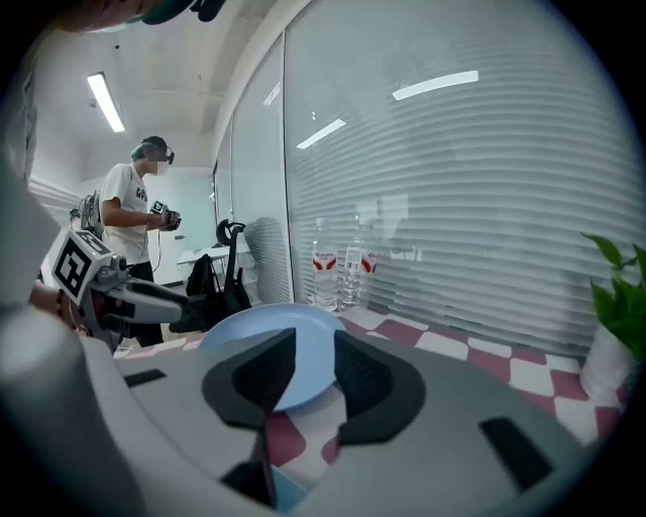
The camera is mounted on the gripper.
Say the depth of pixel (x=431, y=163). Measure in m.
0.230 m
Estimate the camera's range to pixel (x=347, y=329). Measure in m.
0.289 m
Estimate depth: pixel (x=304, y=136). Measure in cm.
46.8 cm
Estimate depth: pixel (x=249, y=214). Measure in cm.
99.5 cm
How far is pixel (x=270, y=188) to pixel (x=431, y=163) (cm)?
68.2 cm
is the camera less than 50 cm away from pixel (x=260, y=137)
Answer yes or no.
no
